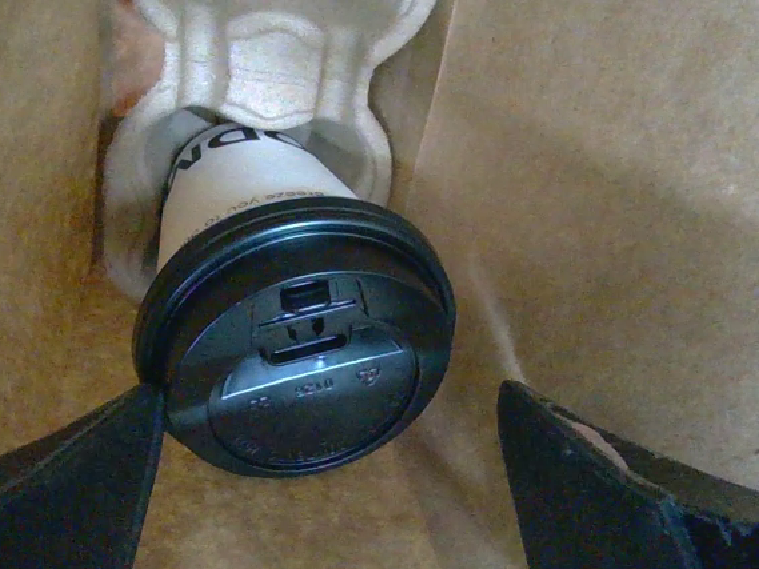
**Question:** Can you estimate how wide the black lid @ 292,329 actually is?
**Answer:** 7.6 centimetres.

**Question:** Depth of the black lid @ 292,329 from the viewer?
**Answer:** 13.6 centimetres.

